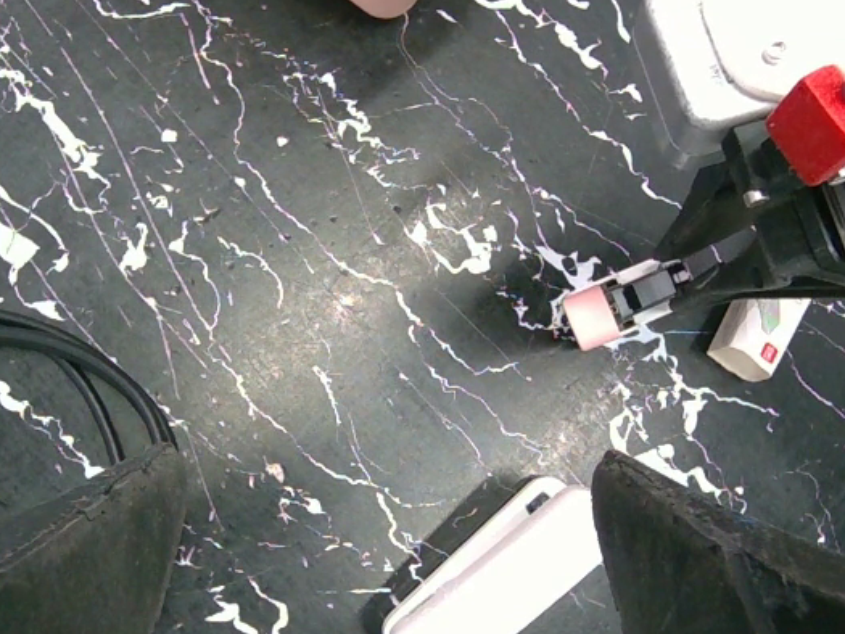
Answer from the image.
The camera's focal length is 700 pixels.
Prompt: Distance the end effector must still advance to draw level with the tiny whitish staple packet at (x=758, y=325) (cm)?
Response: about 14.3 cm

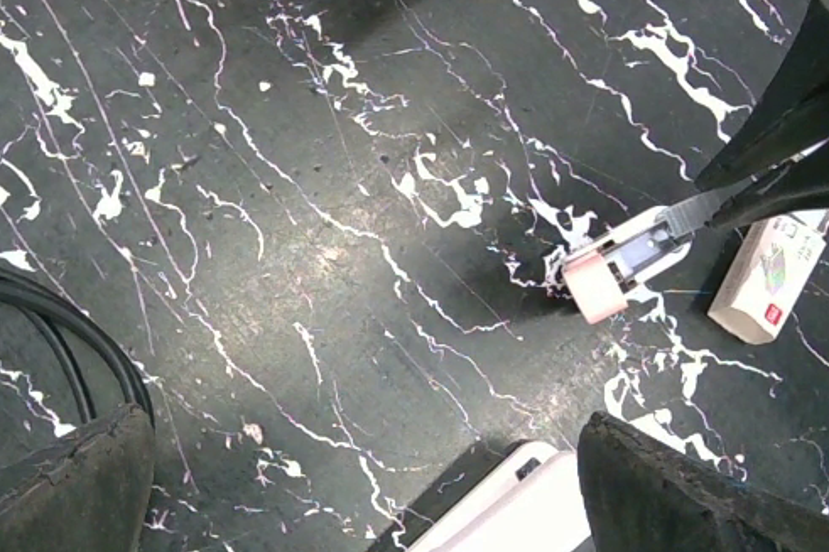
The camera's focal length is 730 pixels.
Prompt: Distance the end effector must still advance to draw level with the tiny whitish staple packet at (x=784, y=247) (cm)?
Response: about 15.8 cm

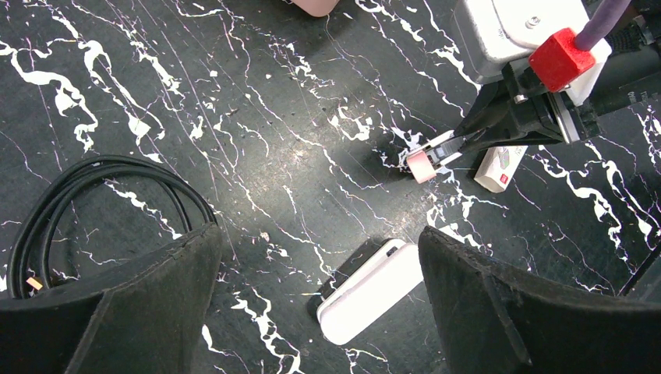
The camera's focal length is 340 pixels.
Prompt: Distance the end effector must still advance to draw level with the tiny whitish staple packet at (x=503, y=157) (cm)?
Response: about 15.0 cm

